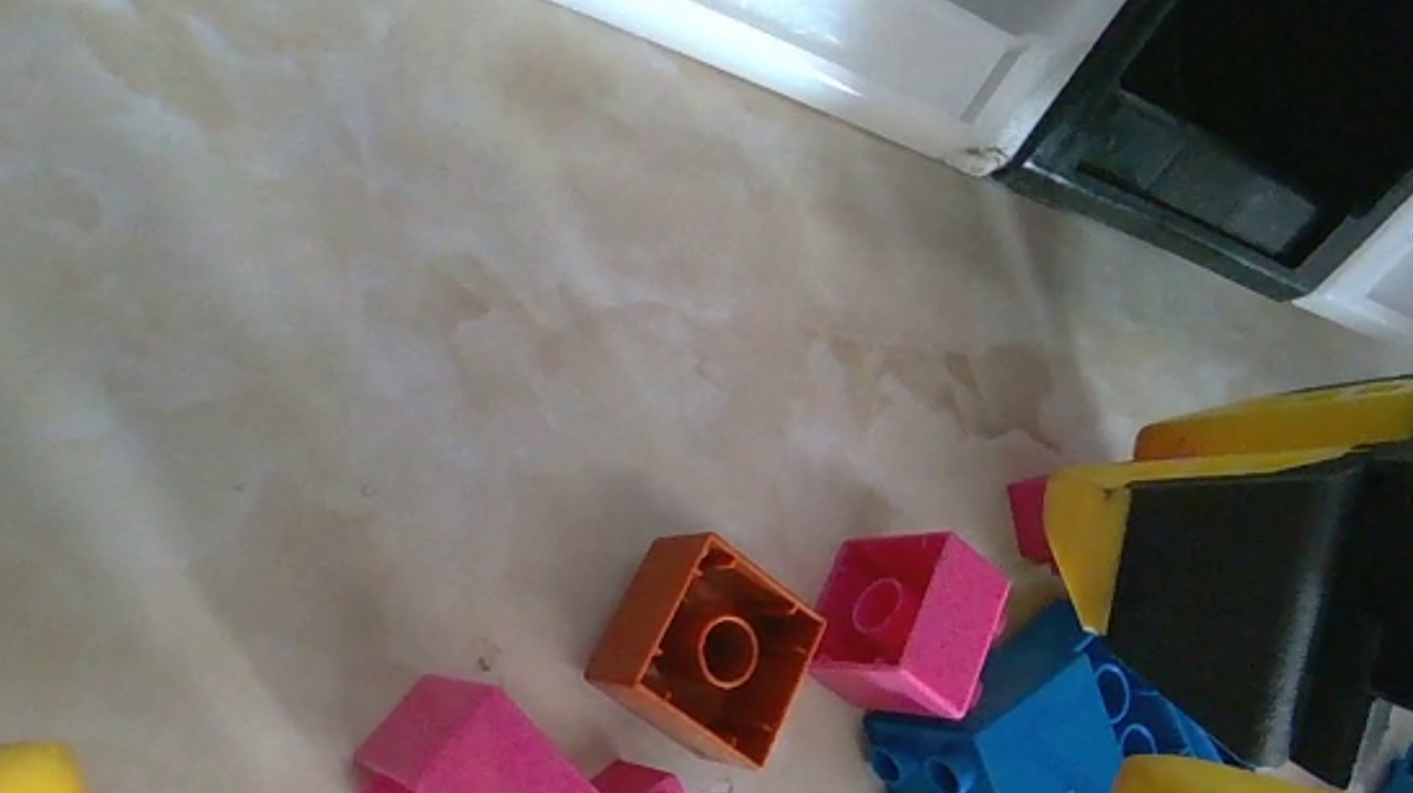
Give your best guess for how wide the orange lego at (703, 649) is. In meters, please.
Just about 0.04 meters.
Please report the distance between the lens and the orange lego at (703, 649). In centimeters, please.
Looks like 19 centimeters.
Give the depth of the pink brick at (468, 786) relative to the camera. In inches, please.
Somewhere near 6 inches.
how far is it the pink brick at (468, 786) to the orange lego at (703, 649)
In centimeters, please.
About 6 centimeters.
